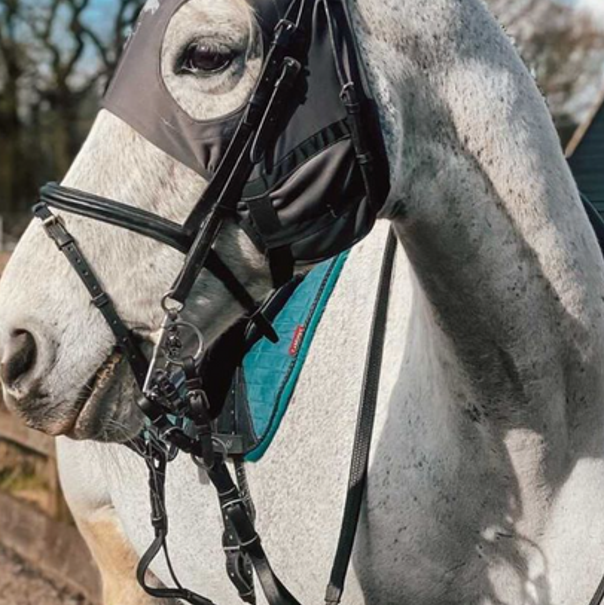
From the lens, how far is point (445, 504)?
202 cm

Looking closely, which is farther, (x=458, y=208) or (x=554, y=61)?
(x=554, y=61)

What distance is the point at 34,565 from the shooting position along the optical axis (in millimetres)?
6372

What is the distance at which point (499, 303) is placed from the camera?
1838 millimetres

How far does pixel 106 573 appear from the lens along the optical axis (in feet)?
11.3

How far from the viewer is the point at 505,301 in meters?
1.84

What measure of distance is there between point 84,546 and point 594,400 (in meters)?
4.20

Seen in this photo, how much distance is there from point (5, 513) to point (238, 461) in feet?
16.1

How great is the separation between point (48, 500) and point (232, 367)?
15.8ft

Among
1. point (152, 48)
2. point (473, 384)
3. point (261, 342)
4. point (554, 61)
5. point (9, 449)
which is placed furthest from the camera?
point (554, 61)

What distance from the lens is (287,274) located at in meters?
1.69

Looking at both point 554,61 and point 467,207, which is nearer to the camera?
point 467,207

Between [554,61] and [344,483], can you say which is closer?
[344,483]

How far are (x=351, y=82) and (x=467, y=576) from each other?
918mm

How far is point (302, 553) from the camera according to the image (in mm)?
2164

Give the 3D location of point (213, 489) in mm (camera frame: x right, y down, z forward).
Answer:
(-185, 392, 2425)

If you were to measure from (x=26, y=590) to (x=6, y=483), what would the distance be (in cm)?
195

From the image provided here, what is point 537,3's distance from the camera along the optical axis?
116 feet

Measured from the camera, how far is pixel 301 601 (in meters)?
2.16

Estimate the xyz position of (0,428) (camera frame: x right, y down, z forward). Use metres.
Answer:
(-1.81, 0.76, 6.94)

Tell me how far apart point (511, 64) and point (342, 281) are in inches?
27.2

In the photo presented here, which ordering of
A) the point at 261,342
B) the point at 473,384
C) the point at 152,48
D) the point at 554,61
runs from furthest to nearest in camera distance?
the point at 554,61 → the point at 261,342 → the point at 473,384 → the point at 152,48

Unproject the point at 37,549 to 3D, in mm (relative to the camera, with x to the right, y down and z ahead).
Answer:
(-1445, 1350, 6353)
